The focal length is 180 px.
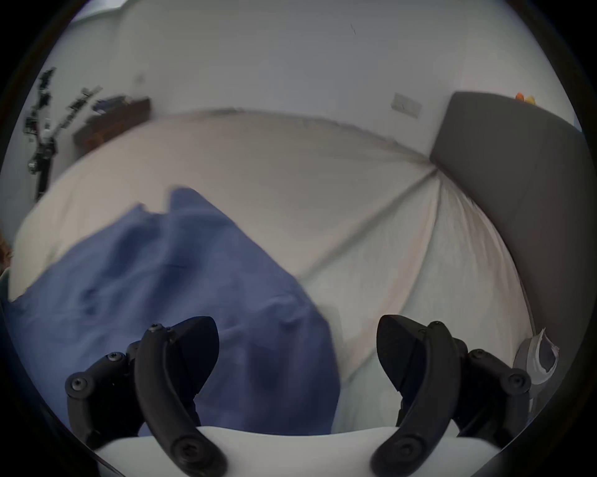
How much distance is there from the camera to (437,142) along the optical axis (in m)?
0.730

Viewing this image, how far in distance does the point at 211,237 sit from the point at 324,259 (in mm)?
155

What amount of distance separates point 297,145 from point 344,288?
41.4 centimetres

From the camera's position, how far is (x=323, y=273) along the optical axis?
0.170 metres

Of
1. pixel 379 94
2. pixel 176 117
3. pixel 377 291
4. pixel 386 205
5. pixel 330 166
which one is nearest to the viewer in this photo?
pixel 377 291

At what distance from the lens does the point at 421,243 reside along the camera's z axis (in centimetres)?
22.0

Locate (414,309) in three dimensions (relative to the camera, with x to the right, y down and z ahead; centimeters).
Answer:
(12.1, 7.3, 14.9)

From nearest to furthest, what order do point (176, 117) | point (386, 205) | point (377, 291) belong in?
point (377, 291) < point (386, 205) < point (176, 117)

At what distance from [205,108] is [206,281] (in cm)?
136.1

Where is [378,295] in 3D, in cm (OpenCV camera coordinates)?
(7.9, 5.6, 15.7)

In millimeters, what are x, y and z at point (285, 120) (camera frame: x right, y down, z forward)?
(-57, -541, 689)

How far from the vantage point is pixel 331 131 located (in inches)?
25.03

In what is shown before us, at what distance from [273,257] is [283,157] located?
0.268 m

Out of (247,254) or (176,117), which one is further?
(176,117)

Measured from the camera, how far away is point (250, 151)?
1.221ft

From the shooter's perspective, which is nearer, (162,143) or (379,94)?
(162,143)

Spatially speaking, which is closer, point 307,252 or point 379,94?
point 307,252

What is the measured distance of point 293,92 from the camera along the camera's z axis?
0.795 meters

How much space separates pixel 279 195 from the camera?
0.836 ft

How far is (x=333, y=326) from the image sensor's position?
5.24 inches

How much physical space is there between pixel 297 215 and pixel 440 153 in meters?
1.021

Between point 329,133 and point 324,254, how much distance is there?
592 mm

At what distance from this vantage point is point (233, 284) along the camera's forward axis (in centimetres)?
18.8
